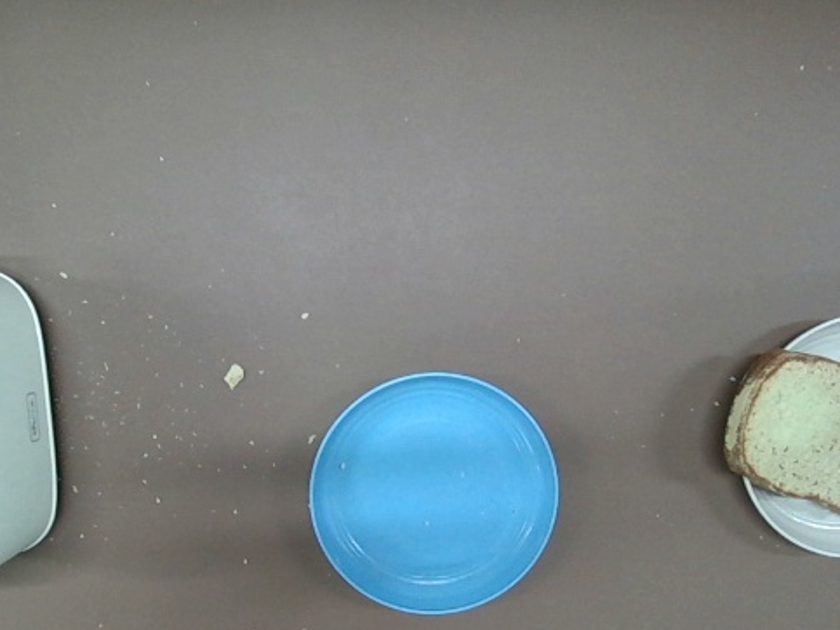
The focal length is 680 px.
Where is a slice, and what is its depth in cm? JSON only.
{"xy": [813, 422], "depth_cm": 51.5}
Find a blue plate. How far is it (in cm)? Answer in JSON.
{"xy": [433, 491], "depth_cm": 55.6}
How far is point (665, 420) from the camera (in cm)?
55.2
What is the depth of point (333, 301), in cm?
54.0
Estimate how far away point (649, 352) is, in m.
0.544
